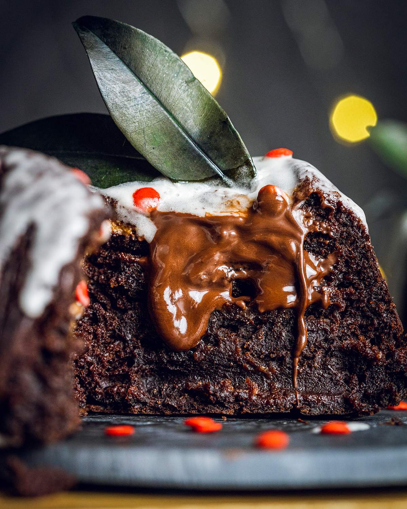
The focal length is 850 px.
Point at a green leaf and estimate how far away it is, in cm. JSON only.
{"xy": [163, 104], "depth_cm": 19.8}
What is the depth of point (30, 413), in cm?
15.2
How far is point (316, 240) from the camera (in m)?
0.195
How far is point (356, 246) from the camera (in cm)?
19.6
